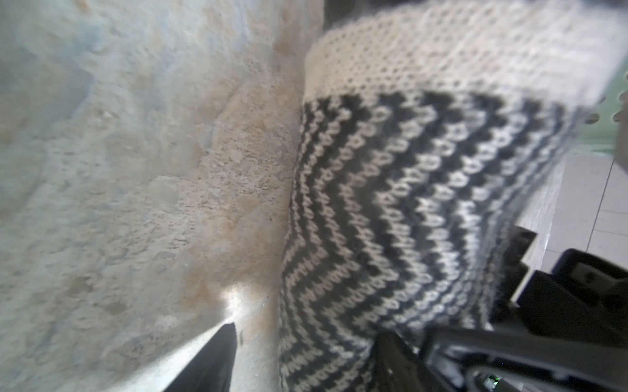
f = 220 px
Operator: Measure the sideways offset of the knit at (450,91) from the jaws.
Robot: right: 3.4cm
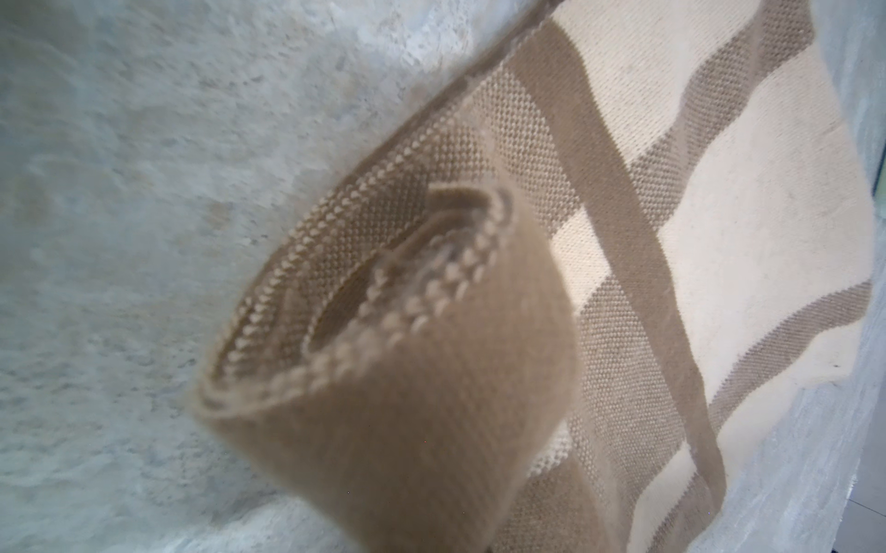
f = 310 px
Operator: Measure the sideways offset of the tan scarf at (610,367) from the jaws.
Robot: right: 8.6cm
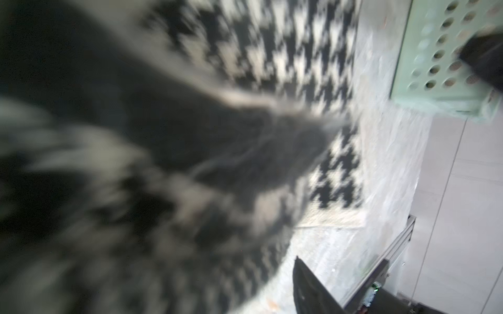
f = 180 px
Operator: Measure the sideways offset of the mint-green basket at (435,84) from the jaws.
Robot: right: 21.8cm
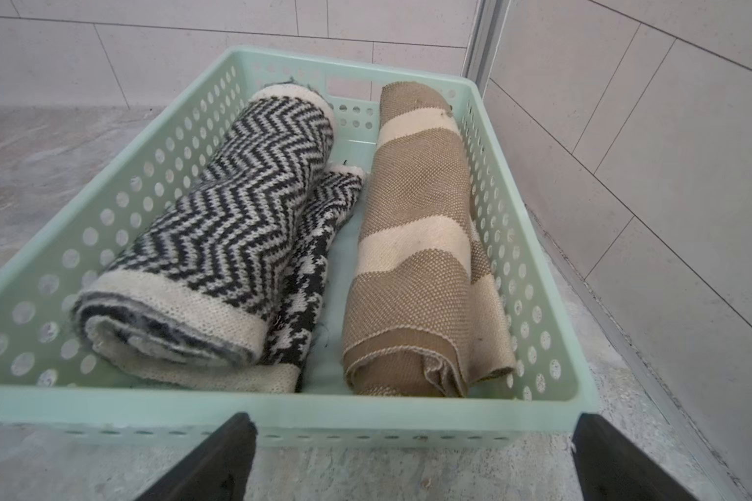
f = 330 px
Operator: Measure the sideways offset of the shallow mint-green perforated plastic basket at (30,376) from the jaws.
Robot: left: 17.2cm
